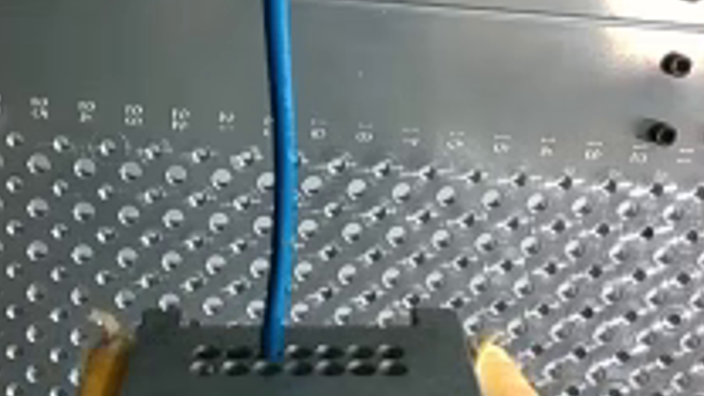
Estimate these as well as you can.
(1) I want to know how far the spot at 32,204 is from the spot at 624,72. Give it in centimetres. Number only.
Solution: 26.2
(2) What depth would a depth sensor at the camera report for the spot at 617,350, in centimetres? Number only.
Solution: 48.1
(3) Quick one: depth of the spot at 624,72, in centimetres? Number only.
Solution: 44.4
